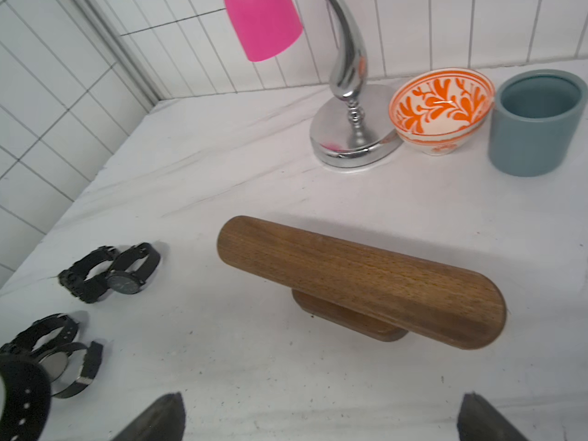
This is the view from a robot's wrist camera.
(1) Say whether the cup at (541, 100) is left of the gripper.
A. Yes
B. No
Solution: B.
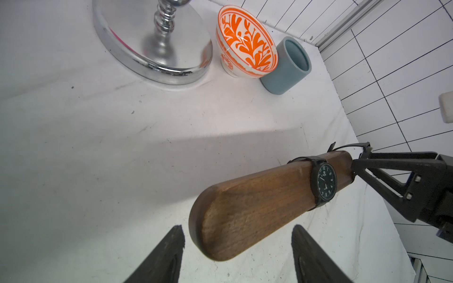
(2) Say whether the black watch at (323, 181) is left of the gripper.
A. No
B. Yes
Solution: A.
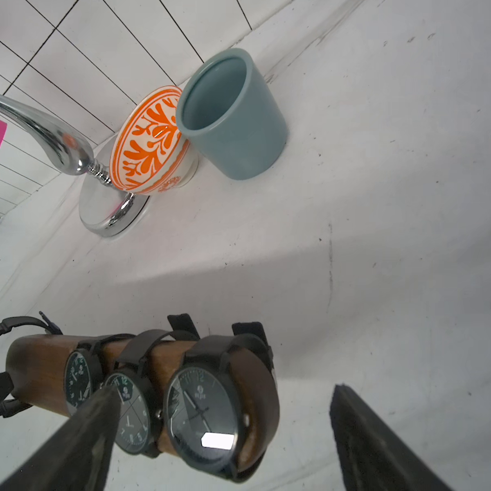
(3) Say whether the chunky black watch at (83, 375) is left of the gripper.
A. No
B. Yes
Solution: B.
